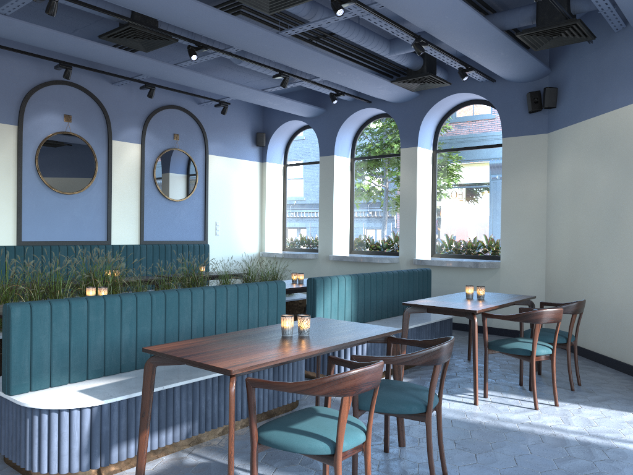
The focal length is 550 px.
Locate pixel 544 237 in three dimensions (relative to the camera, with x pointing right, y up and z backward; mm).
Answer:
(2949, -4, -7078)

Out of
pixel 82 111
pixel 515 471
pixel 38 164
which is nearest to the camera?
pixel 515 471

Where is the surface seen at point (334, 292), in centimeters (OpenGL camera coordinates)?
(17, -52, -518)

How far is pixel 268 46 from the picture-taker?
5997 millimetres

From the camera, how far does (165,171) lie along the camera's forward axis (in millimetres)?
8718

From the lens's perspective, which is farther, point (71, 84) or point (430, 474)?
point (71, 84)

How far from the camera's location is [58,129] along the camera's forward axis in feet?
24.3

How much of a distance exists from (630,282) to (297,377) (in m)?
3.54

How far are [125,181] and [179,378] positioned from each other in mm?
5468

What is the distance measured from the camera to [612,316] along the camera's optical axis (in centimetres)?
570

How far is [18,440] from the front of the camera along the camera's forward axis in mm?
2972

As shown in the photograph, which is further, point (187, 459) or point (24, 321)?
point (187, 459)

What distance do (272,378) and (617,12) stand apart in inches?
183

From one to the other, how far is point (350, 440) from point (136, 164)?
22.5 feet

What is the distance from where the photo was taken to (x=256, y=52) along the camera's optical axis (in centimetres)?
622

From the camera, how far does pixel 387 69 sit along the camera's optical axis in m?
8.16

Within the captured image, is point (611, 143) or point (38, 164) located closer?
point (611, 143)

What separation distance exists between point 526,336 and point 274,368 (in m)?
2.42

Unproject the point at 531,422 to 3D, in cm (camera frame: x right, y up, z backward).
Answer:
(157, -135, -400)

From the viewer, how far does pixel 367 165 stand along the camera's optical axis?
944cm

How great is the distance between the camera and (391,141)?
30.0 ft

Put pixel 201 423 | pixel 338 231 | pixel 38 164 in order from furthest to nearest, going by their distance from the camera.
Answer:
pixel 338 231
pixel 38 164
pixel 201 423

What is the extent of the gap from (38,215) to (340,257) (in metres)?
4.39
